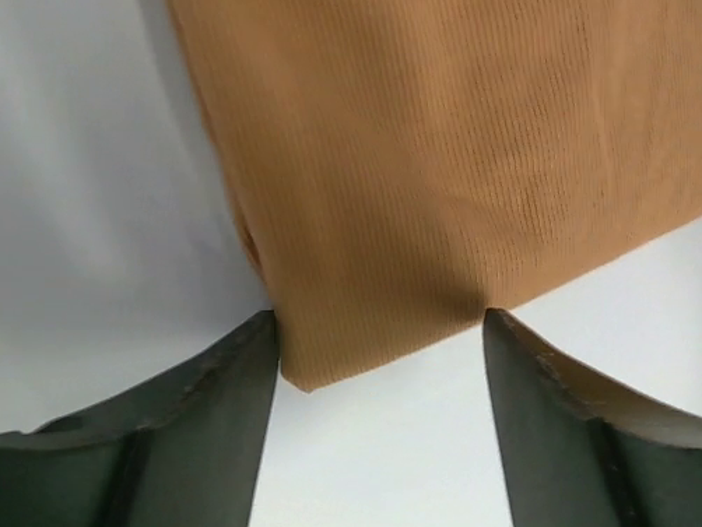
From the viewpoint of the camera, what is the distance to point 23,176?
11.5 cm

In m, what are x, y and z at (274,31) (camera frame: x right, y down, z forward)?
(-0.017, -0.052, 0.123)

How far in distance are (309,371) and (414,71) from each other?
82mm

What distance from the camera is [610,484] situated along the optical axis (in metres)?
0.067

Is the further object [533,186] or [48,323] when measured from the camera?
[533,186]

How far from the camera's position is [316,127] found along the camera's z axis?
0.130 m

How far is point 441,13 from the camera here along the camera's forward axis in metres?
0.134

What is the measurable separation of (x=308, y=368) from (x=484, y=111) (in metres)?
0.084

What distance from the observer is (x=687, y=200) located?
0.637 feet

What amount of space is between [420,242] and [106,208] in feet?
0.251

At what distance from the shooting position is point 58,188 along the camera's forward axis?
11.8cm

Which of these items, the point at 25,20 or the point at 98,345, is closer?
the point at 25,20

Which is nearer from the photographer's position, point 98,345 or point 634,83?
point 98,345

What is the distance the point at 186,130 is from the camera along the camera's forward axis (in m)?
0.124

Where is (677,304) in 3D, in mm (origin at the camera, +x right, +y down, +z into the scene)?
(136, 17, 218)

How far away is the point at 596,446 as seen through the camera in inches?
2.80

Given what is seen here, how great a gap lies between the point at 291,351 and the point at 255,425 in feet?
0.076

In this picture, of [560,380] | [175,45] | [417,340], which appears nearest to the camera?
[560,380]

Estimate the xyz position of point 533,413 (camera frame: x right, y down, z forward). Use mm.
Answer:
(35, 28, 101)

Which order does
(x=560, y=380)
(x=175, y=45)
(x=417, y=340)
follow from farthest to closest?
(x=417, y=340), (x=175, y=45), (x=560, y=380)

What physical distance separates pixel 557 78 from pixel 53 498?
15.2 centimetres

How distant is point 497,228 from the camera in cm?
15.7

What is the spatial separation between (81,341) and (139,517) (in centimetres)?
7.2
